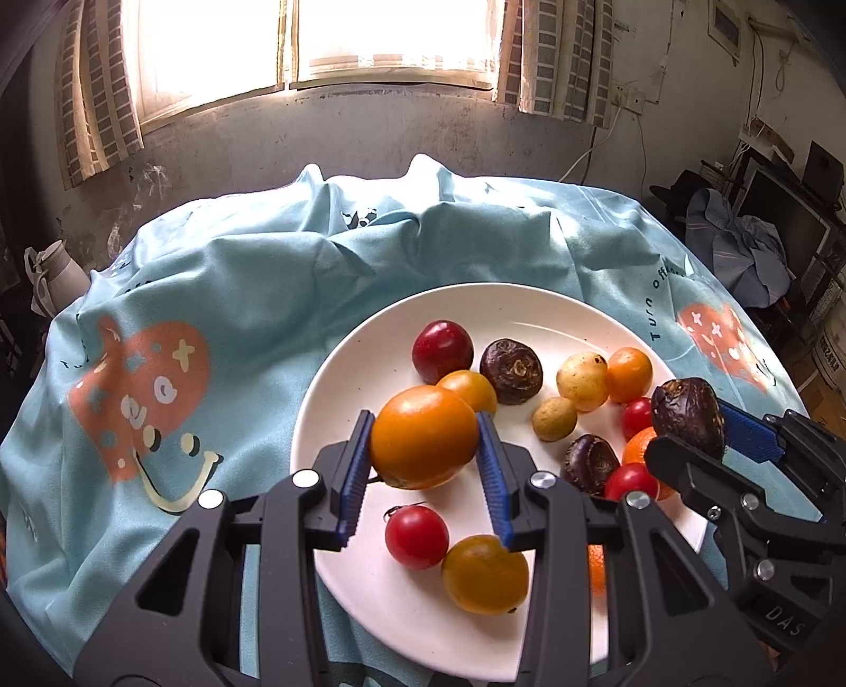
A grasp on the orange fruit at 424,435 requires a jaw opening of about 3.6 centimeters.
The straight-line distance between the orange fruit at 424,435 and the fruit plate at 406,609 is 9.3 centimeters.
